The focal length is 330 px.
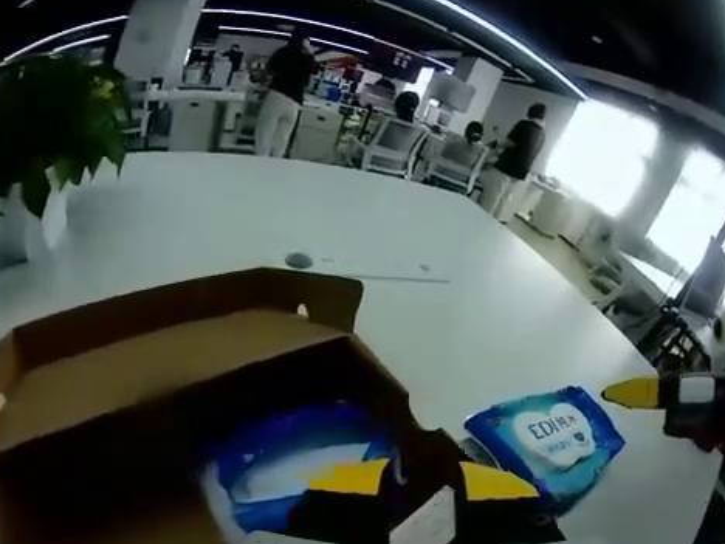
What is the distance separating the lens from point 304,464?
0.560ft

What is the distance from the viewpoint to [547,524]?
0.051 meters

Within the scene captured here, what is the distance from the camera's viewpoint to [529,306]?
0.544m

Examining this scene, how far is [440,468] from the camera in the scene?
0.171m

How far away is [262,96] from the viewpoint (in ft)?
7.581

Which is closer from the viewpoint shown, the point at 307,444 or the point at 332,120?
the point at 307,444

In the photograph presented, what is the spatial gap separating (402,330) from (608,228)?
14.195 ft

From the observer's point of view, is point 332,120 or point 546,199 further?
point 546,199

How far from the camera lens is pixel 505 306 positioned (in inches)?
20.40

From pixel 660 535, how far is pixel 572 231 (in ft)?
15.047

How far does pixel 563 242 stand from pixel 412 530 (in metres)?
4.777

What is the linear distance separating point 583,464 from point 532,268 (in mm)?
579

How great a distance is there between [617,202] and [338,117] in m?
3.604

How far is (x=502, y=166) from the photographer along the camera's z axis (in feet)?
9.660

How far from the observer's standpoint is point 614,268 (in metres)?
1.801

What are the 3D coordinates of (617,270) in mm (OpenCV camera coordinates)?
(1749, -65, 1768)

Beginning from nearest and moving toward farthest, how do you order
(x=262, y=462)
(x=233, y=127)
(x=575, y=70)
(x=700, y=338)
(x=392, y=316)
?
(x=262, y=462) < (x=392, y=316) < (x=700, y=338) < (x=233, y=127) < (x=575, y=70)

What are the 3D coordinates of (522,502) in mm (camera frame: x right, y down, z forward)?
(39, 59, 61)

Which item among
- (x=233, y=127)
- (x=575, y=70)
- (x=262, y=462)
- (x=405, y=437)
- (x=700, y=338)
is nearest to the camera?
(x=262, y=462)

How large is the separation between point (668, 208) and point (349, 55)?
18.851ft

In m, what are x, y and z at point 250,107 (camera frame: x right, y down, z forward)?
(-1.010, -1.408, 2.438)

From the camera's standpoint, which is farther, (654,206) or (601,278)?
(654,206)

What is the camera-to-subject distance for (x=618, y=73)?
256.8cm
